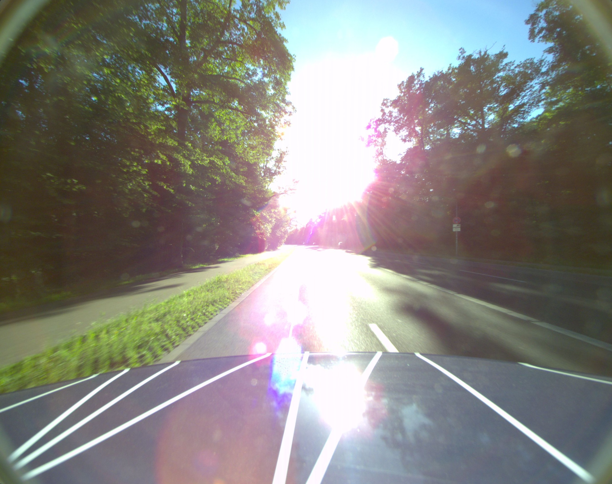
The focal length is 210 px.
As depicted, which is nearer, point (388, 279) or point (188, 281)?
point (388, 279)

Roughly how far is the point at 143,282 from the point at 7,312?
413 cm

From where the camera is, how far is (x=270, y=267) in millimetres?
14485

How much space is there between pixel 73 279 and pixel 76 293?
1260 millimetres

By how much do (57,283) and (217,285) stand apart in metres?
5.18

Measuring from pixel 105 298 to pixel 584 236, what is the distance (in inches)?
902

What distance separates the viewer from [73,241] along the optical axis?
254 inches

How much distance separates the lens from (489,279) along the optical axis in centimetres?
833

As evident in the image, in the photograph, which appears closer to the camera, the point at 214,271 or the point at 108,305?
the point at 108,305

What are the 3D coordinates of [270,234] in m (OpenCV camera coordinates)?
(-7.12, -1.99, 41.70)

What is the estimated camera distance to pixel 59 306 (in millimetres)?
6028

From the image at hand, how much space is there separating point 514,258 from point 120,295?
23240 millimetres

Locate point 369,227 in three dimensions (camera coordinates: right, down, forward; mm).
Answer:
(15623, -4193, 53582)

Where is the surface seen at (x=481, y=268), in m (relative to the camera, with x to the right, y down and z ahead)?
(9.06, 1.24, 11.17)

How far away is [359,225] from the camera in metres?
64.8

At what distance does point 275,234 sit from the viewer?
50541mm

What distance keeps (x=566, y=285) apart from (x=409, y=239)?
81.7 feet

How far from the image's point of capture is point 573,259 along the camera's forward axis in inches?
499

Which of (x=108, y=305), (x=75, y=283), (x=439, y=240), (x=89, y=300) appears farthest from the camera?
(x=439, y=240)

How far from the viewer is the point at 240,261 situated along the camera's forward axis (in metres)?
19.9

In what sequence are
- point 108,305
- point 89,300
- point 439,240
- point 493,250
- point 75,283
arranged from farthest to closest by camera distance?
1. point 439,240
2. point 493,250
3. point 75,283
4. point 89,300
5. point 108,305

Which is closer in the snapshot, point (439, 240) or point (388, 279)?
point (388, 279)

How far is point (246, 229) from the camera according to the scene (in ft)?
93.5
